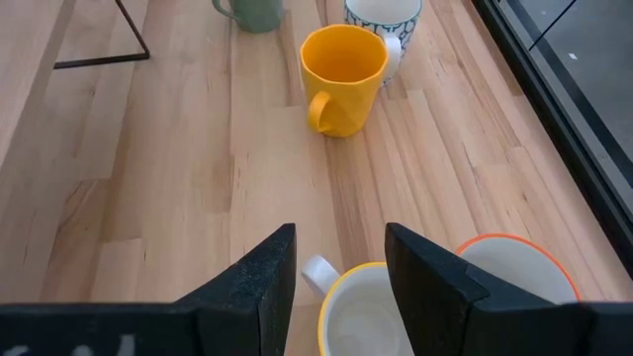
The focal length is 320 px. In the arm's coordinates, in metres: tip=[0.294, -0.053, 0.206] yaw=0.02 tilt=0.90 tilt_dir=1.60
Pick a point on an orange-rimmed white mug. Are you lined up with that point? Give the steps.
Orange-rimmed white mug: at (506, 255)
Spot straight below the gripper: (336, 298)
Error right in the image ≈ 0.124 m
Error up in the image ≈ 0.031 m
Image right, in the arm's axes = (cos(yaw), sin(yaw)) = (cos(0.02), sin(0.02)) = (1.000, 0.020)
Image up, in the arm's axes = (-sin(yaw), cos(yaw)) = (-0.020, 1.000)
Move = error right * image right + error up * image up = 0.124 * (1.000, 0.020) + 0.031 * (-0.020, 1.000) = (0.123, 0.033) m
Goal = tip + move = (0.294, -0.053) + (0.123, 0.033) = (0.417, -0.020) m
Length of the move = sqrt(0.123^2 + 0.033^2) = 0.127 m
Lined up (within 0.02 m)? 0.127 >= 0.02, so no
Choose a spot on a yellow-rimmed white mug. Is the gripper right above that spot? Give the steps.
Yellow-rimmed white mug: at (361, 326)
Spot straight below the gripper: (336, 298)
Error right in the image ≈ 0.025 m
Error up in the image ≈ -0.007 m
Image right, in the arm's axes = (cos(yaw), sin(yaw)) = (cos(0.02), sin(0.02)) = (1.000, 0.020)
Image up, in the arm's axes = (-sin(yaw), cos(yaw)) = (-0.020, 1.000)
Move = error right * image right + error up * image up = 0.025 * (1.000, 0.020) + (-0.007) * (-0.020, 1.000) = (0.025, -0.007) m
Goal = tip + move = (0.294, -0.053) + (0.025, -0.007) = (0.319, -0.060) m
Length of the move = sqrt(0.025^2 + (-0.007)^2) = 0.026 m
Lined up (within 0.02 m)? 0.026 >= 0.02, so no
